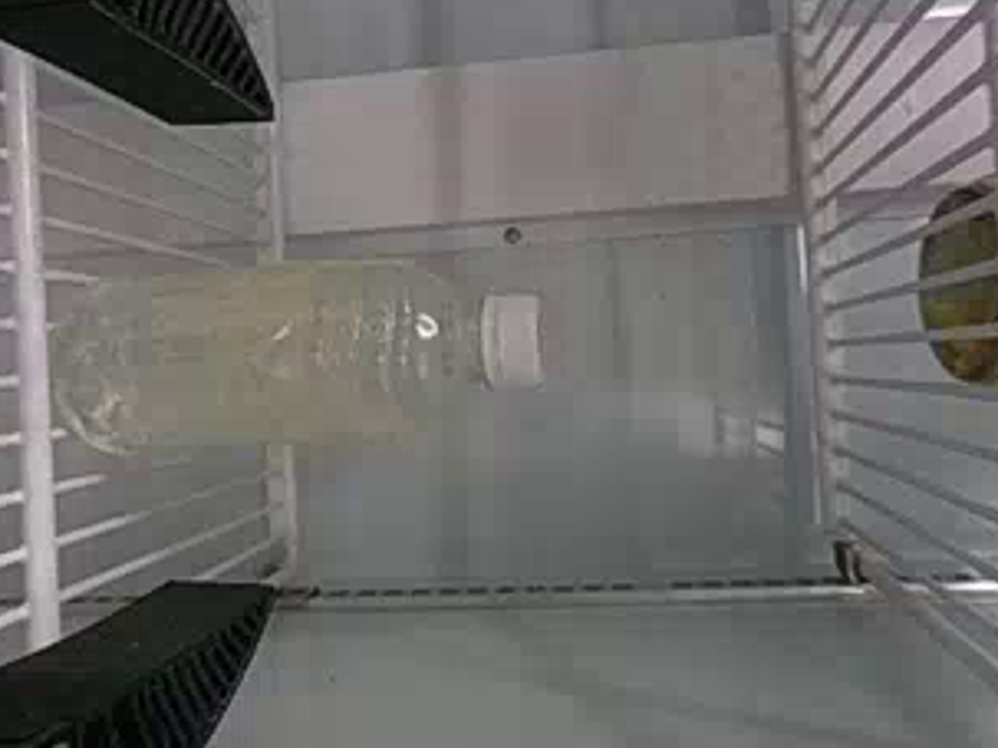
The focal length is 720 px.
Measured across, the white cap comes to 0.7 inches.
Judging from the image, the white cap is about 1.2 inches long.
